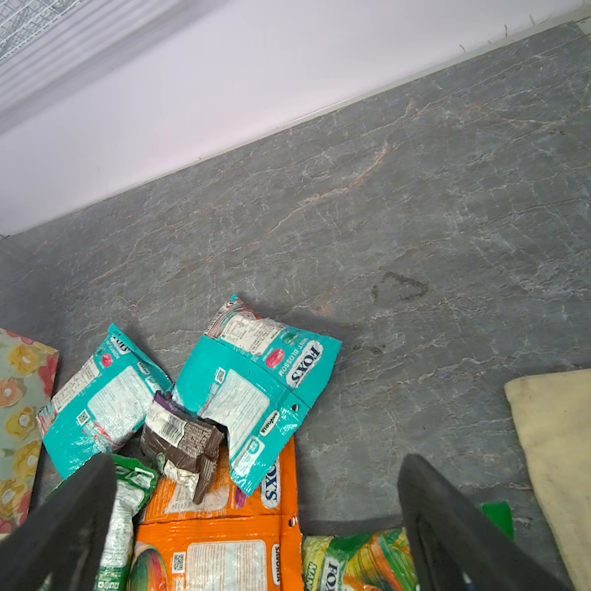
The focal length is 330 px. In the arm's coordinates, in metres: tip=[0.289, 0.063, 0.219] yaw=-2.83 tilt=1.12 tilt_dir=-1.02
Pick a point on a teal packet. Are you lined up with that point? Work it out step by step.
Teal packet: pixel (252, 382)
Where the gripper would land if it went straight down: (370, 504)
Offset right in the picture ≈ -0.070 m
Offset up in the picture ≈ 0.080 m
Picture right, in the arm's axes = (cos(yaw), sin(yaw)) = (cos(-2.83), sin(-2.83)) = (-0.952, -0.307)
Picture up, in the arm's axes = (-sin(yaw), cos(yaw)) = (0.307, -0.952)
Move = offset right × picture right + offset up × picture up = -0.070 × (-0.952, -0.307) + 0.080 × (0.307, -0.952) = (0.091, -0.055) m
Goal = tip + move = (0.289, 0.063) + (0.091, -0.055) = (0.380, 0.008) m
Distance to move = √(0.091² + (-0.055)²) = 0.106 m
Lined up (within 0.02 m)? 0.106 ≥ 0.02, so no
